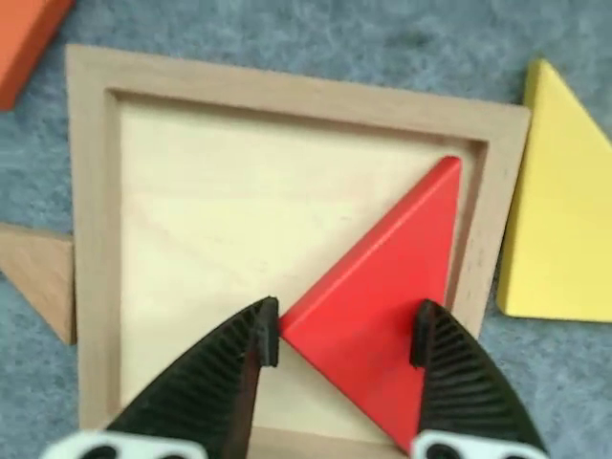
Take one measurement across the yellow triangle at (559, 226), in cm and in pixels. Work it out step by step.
Physical size ≈ 6.3 cm
Edges: (554, 317), (567, 86)
Size in the image = √((567 − 554)² + (317 − 86)²) = 231 px
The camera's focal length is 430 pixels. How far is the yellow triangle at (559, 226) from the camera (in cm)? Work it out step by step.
Distance from the camera = focal length × physical size ÷ size in the image = 430 × 6.3 ÷ 231 = 11.7 cm
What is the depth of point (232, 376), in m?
0.091
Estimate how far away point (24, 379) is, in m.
0.149
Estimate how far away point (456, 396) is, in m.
0.087
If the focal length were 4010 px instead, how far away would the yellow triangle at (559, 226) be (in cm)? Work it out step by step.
Distance from the camera = focal length × physical size ÷ size in the image = 4010 × 6.3 ÷ 231 = 109.4 cm
